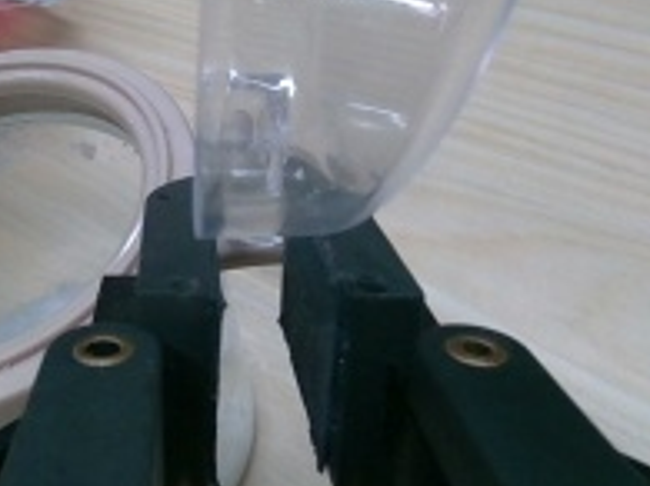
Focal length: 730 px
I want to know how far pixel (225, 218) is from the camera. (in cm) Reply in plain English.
The camera is separated from pixel (225, 218) by 8.3cm.
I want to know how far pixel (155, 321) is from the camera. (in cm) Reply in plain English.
The camera is separated from pixel (155, 321) by 7.3cm.
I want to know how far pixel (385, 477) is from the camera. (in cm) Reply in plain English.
The camera is separated from pixel (385, 477) by 8.3cm.
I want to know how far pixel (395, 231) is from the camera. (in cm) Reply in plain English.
The camera is separated from pixel (395, 231) by 22.3cm.
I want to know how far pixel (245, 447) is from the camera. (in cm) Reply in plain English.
The camera is separated from pixel (245, 447) by 18.0cm.
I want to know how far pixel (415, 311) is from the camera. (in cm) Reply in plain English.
The camera is separated from pixel (415, 311) by 7.8cm.
